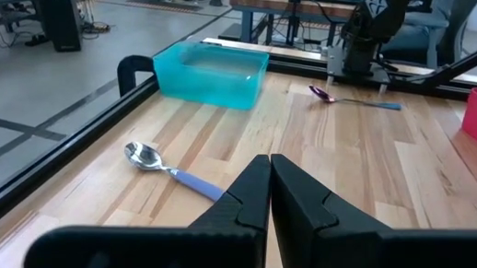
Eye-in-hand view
Input: Compared to 6 in, is the teal plastic tray at <209, 74> wider? Yes or no?
Output: yes
Input: Give me the depth of the teal plastic tray at <209, 74>. Use a full sentence.
Output: In this image, the depth of the teal plastic tray at <209, 74> is roughly 19.4 in.
